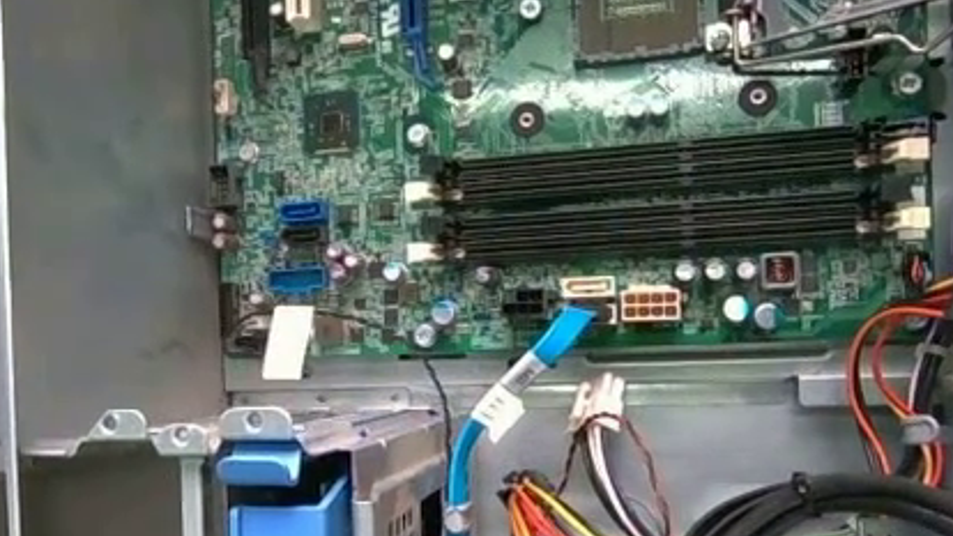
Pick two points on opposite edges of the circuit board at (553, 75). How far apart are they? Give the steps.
Physical size ≈ 24.3 cm
Endpoints: (217, 80), (933, 71)
Size in pixels = √((933 − 217)² + (80 − 71)²) = 716 px
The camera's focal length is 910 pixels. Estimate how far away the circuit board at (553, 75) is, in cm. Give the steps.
Depth = focal length × physical size ÷ size in pixels = 910 × 24.3 ÷ 716 = 30.9 cm
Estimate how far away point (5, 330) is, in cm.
20.5
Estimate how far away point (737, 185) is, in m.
0.295
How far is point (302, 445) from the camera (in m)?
0.196
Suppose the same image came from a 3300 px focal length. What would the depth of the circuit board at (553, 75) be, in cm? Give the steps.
Depth = focal length × physical size ÷ size in pixels = 3300 × 24.3 ÷ 716 = 112.0 cm
